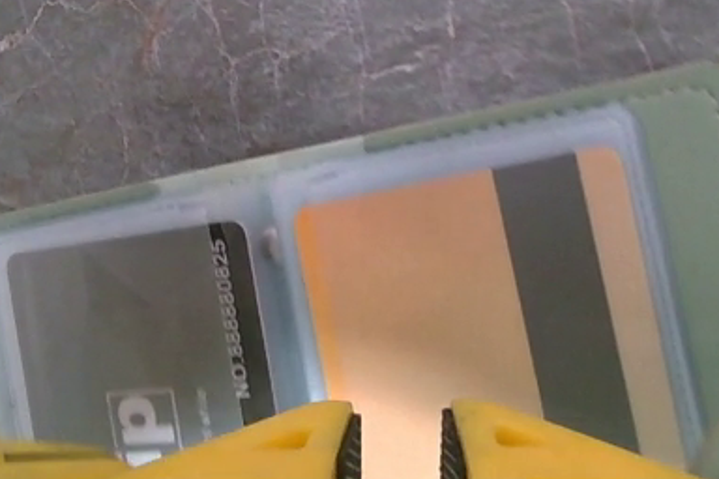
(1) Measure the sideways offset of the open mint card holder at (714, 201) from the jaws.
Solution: 0.046 m to the right
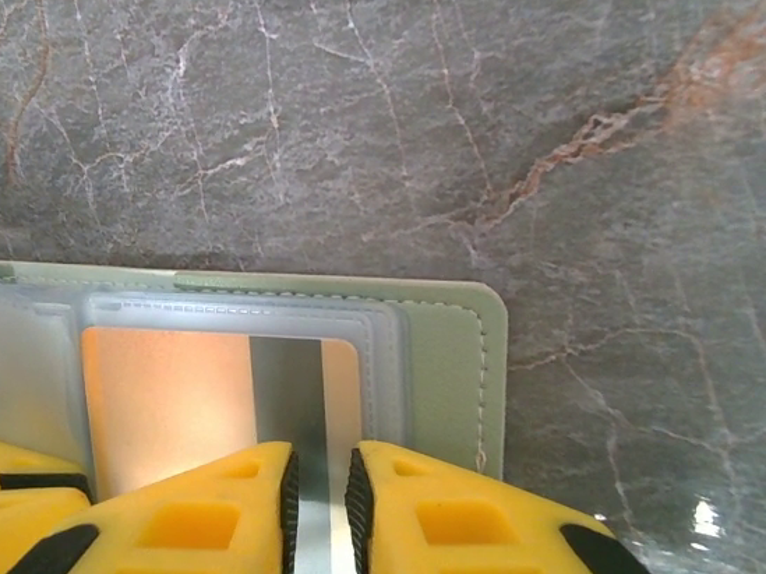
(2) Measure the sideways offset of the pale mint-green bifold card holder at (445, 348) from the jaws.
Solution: 0.019 m to the right
